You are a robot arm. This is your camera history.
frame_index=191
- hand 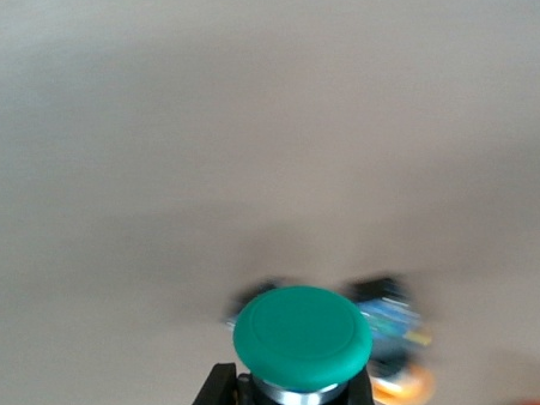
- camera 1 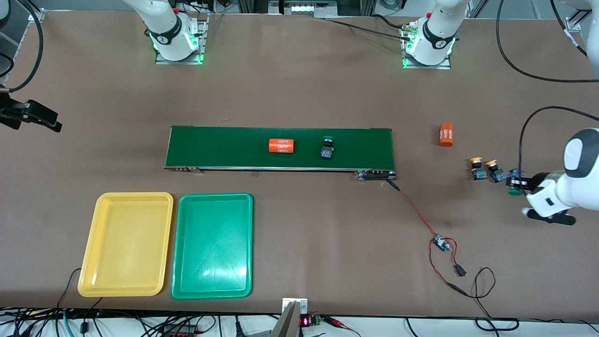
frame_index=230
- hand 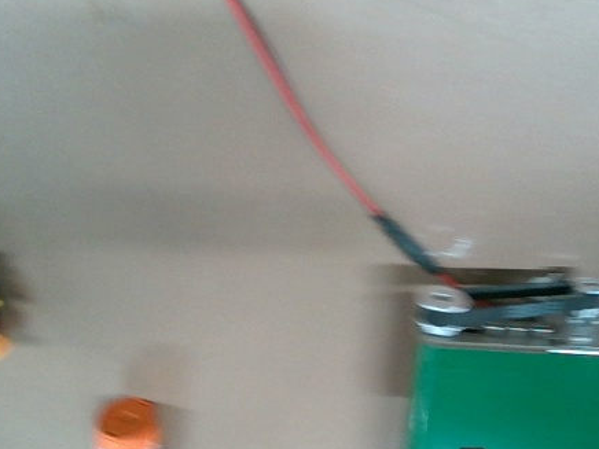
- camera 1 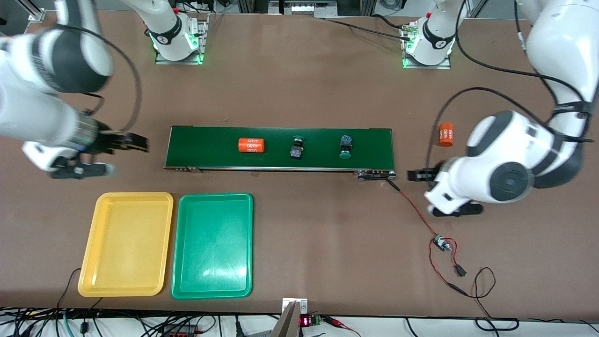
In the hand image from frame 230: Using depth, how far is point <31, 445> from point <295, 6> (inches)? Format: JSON {"estimate_in": 16.4}
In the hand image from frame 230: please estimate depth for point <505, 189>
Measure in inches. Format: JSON {"estimate_in": 13.2}
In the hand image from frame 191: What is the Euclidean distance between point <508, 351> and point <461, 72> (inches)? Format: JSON {"estimate_in": 7.7}
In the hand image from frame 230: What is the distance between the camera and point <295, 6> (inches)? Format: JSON {"estimate_in": 12.1}
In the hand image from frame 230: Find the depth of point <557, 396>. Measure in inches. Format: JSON {"estimate_in": 12.3}
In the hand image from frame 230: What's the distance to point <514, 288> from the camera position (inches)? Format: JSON {"estimate_in": 12.8}
